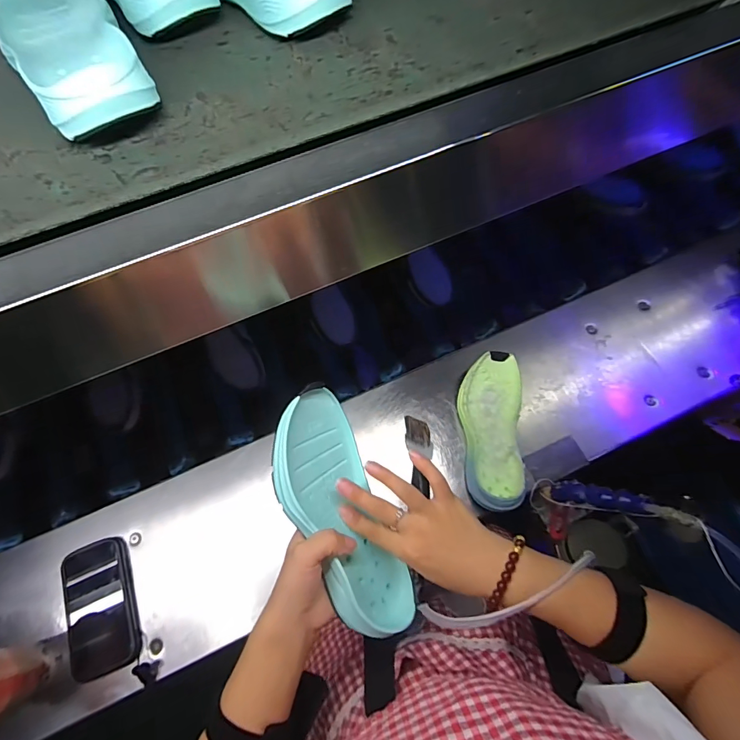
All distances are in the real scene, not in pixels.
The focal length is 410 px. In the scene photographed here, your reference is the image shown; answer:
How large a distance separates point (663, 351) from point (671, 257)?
0.804 feet

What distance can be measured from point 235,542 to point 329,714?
27.0 cm

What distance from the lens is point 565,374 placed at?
0.66 metres

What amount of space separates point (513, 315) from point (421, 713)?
0.65 m

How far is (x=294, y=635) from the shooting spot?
1.110 ft

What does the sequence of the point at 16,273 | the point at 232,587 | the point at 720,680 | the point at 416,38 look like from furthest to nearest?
1. the point at 232,587
2. the point at 416,38
3. the point at 720,680
4. the point at 16,273

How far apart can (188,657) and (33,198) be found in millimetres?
549

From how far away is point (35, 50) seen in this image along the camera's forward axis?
0.30 metres

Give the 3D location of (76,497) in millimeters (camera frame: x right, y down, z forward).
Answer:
(-465, 202, 633)

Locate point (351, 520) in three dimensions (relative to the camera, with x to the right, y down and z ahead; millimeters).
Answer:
(-18, 140, 381)

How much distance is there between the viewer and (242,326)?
0.70 metres

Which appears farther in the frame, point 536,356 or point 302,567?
point 536,356

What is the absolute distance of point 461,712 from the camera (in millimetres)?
275

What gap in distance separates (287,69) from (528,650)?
58.7 centimetres

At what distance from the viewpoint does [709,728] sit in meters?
0.27

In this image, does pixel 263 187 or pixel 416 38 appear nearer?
pixel 263 187

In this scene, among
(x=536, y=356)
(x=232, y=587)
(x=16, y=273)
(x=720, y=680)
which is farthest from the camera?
(x=536, y=356)

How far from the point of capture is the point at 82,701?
49.3cm

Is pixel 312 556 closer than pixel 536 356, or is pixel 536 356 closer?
pixel 312 556

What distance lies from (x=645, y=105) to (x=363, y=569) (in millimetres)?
901

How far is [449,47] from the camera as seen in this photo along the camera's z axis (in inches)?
13.13

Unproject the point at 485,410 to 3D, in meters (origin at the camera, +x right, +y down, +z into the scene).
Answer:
(0.170, 0.060, 0.613)

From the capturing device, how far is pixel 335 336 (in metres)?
0.74
